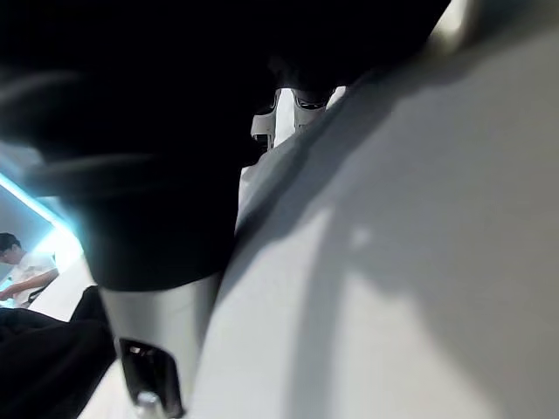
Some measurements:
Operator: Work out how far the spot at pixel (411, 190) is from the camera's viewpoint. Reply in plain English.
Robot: The spot at pixel (411, 190) sits 0.089m from the camera.
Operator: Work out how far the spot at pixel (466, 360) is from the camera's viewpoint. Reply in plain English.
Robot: The spot at pixel (466, 360) sits 0.044m from the camera.
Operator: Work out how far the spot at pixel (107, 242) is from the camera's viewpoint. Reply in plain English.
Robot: The spot at pixel (107, 242) sits 0.069m from the camera.
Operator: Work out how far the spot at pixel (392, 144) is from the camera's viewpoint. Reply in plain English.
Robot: The spot at pixel (392, 144) sits 0.084m from the camera.
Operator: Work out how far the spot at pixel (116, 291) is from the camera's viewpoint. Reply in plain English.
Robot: The spot at pixel (116, 291) sits 0.078m from the camera.
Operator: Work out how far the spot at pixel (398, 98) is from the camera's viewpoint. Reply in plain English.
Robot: The spot at pixel (398, 98) sits 0.076m from the camera.
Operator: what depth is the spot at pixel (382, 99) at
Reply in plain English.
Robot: The z-distance from the camera to the spot at pixel (382, 99) is 0.078m.
